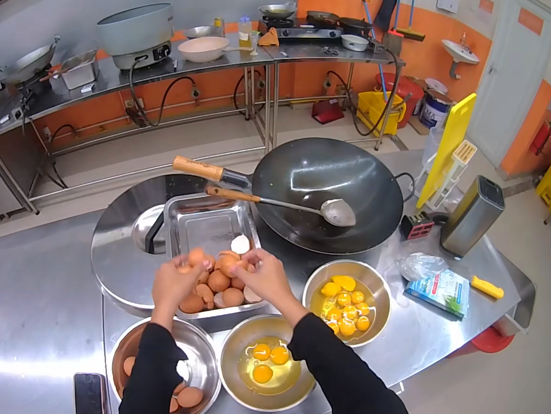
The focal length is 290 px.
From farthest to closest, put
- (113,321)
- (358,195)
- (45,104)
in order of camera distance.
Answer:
(45,104)
(358,195)
(113,321)

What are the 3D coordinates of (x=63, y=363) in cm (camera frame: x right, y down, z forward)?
(-49.7, 37.3, 47.1)

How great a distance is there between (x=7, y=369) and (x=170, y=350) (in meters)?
0.558

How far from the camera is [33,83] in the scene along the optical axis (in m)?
1.287

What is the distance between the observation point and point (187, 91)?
2198 millimetres

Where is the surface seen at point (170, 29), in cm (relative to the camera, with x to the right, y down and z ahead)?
(-58.1, -106.2, 138.6)

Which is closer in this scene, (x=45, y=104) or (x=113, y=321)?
(x=113, y=321)

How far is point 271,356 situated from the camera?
0.545m

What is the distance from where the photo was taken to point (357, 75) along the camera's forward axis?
2717 mm

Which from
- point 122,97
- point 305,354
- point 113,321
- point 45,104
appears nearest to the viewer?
point 305,354

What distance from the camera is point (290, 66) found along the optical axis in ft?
7.994

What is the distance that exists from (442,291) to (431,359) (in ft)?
0.592

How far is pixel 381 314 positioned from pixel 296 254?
0.839ft

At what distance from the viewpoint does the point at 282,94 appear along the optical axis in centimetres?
272.7

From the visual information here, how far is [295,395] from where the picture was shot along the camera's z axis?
1.586 feet

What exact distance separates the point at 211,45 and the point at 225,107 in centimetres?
100.2

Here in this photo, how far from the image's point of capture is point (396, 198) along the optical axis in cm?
69.7

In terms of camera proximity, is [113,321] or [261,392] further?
[113,321]

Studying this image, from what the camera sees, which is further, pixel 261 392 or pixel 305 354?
pixel 261 392

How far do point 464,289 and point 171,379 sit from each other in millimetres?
738

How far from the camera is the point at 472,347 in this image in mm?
864

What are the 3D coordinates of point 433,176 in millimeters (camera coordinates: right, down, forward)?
(473, -93, 759)

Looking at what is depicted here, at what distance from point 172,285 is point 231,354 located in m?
0.191
